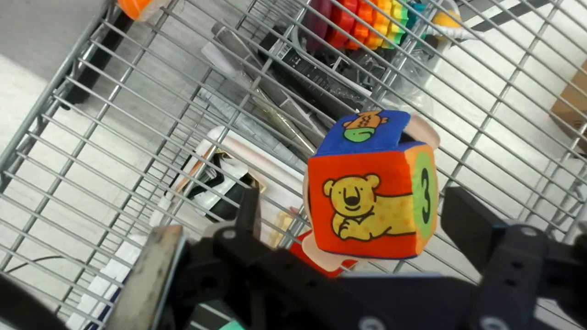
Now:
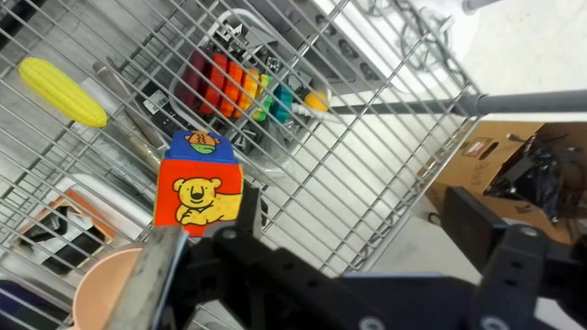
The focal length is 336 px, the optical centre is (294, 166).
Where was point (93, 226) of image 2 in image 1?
[247, 173]
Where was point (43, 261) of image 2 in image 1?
[204, 214]
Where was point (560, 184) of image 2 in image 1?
out of view
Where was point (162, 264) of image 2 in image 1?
on the gripper
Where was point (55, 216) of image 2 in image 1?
[208, 168]
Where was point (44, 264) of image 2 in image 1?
[205, 216]
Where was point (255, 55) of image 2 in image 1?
out of view
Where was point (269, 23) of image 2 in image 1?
out of view
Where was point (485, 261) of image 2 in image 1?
on the gripper
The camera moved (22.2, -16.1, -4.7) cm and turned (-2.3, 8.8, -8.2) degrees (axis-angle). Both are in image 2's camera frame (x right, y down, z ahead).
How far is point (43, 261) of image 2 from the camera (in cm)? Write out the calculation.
Same point in image 1: (204, 214)
Lens distortion: small
Without the rotation = (204, 214) rotated by (2.3, -8.8, 8.2) degrees = (141, 185)
Parallax in x = 141 − 43 = 98 px
Pixels from centre = 141 − 294 = -153 px
Depth = (focal length × move right − pixels from centre × move ahead) / parallax = (336 × 22.2 − (-153) × (-4.7)) / 98 = (7459.2 − 719.1) / 98 = 6740.1 / 98 = 68.8 cm
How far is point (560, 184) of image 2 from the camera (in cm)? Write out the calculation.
Same point in image 1: out of view, so can't triangulate
Estimated depth ≈ 104.5 cm
